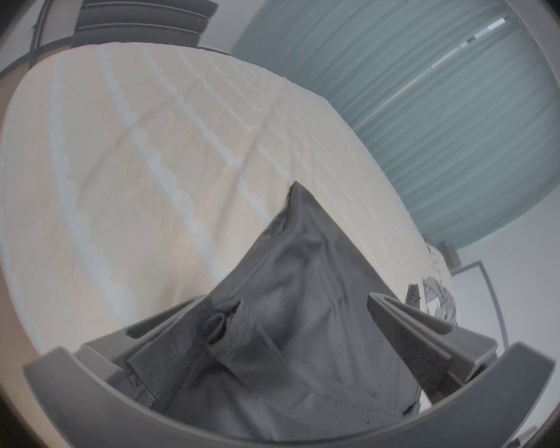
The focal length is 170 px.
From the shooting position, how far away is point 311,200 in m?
0.224

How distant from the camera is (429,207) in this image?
122.4 cm

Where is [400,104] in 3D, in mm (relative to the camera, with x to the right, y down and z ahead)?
(980, -976, 948)

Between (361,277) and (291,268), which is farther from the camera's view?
(361,277)

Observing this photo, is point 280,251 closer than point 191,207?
No

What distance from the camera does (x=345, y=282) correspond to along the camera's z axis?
19.3cm

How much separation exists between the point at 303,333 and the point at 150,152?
0.695 ft

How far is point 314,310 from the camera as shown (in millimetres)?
150

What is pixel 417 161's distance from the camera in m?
1.102

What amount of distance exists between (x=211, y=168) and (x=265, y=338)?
0.529ft

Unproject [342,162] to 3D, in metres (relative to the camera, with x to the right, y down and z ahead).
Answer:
(0.181, -0.178, 0.439)

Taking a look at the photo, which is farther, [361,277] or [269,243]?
[361,277]

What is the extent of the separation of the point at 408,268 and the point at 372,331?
39.0 cm

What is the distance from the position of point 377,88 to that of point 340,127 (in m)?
0.844

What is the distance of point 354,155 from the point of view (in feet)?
1.988

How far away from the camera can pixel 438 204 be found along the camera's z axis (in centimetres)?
116.6

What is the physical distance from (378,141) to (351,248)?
4.708 feet

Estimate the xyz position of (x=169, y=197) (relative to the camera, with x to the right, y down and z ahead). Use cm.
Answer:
(-9.0, -2.1, 11.9)

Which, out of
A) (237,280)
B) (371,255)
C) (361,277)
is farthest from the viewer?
(371,255)

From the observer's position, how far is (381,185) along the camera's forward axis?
70.6cm

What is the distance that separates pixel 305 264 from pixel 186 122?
0.209 m

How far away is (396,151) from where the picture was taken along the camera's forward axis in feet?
3.796

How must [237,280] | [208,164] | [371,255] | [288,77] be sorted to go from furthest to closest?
[288,77]
[371,255]
[208,164]
[237,280]
